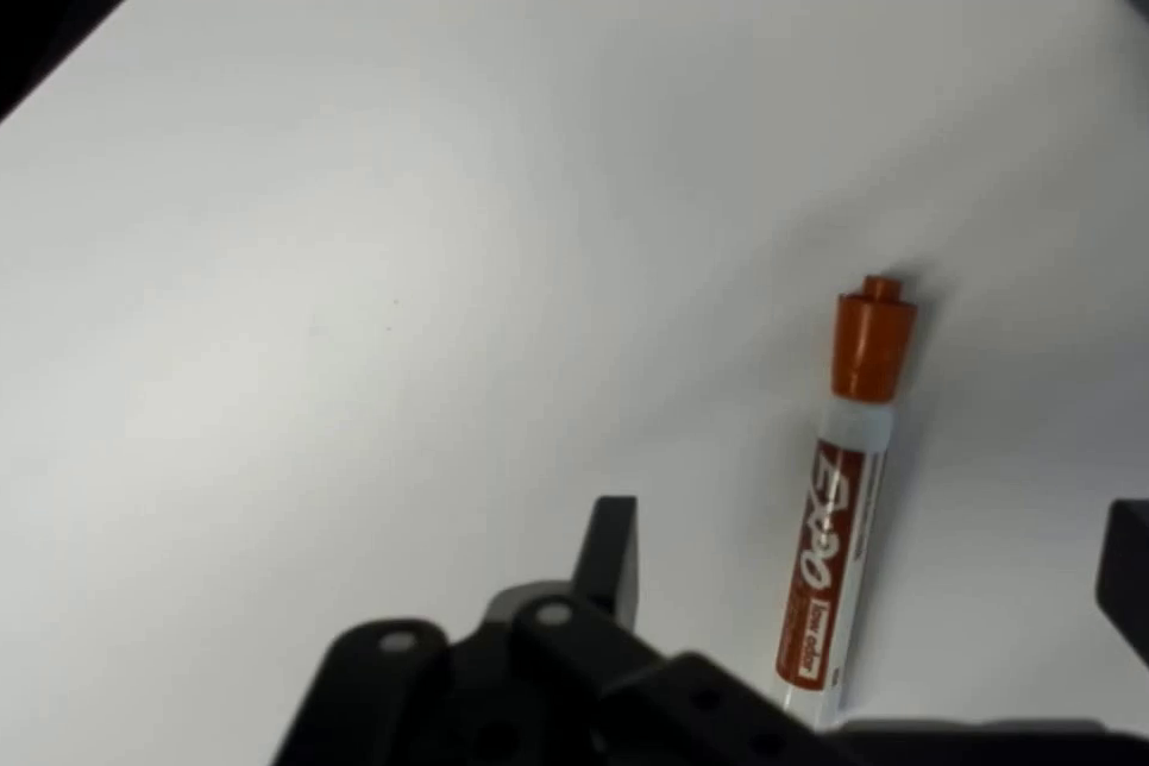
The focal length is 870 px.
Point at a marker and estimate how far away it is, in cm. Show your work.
Pixel: (872, 328)
Edge pixels: (807, 494), (875, 506)
Size in pixels = √((875 − 807)² + (506 − 494)²) = 69 px
True size ≈ 1.7 cm
Distance from the camera = focal length × true size ÷ size in pixels = 870 × 1.7 ÷ 69 = 21.4 cm
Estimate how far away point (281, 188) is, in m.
0.220
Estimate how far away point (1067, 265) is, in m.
0.206
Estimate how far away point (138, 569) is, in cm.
25.4
